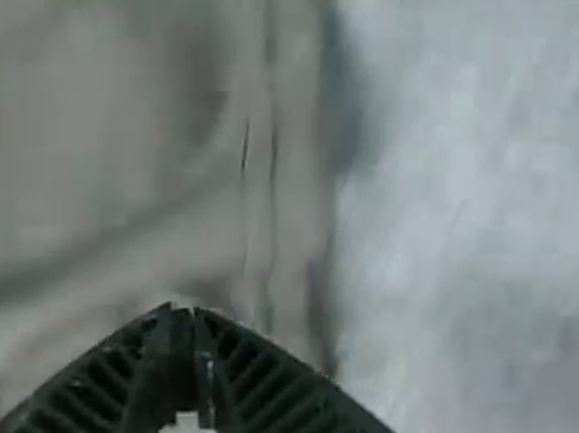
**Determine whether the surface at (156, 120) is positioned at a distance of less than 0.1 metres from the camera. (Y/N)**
N

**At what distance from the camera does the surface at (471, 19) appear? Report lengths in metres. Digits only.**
0.186

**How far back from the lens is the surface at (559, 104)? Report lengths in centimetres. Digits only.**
19.4

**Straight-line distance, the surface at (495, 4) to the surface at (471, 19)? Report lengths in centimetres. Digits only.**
0.6

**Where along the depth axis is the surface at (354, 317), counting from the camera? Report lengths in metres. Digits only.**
0.219

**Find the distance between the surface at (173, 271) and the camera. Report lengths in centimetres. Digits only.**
21.4

